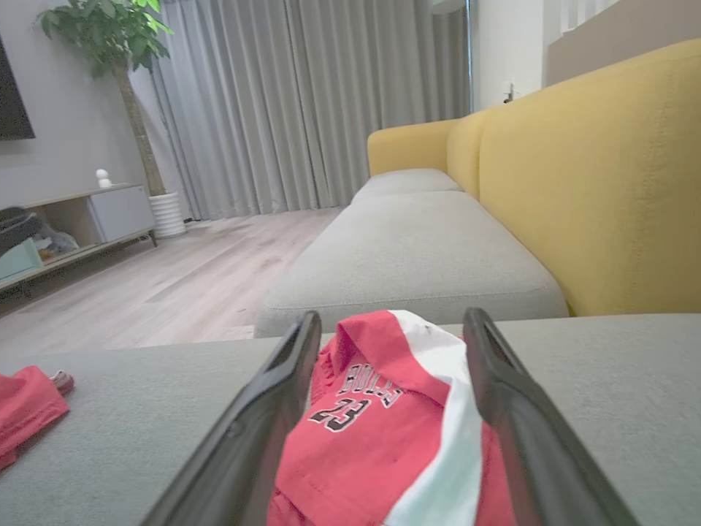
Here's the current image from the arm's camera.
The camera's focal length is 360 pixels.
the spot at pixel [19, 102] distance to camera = 233 cm
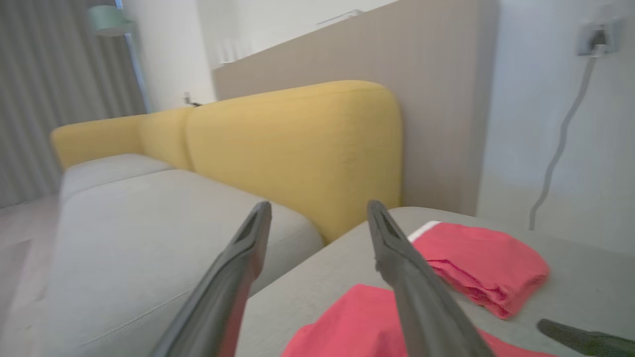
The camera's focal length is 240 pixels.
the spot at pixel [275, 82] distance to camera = 116 cm
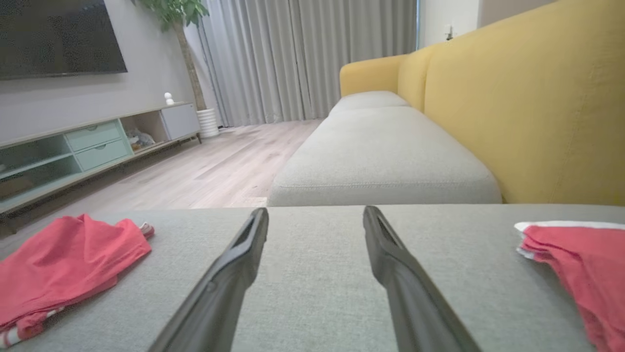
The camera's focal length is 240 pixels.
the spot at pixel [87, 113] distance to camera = 202 cm
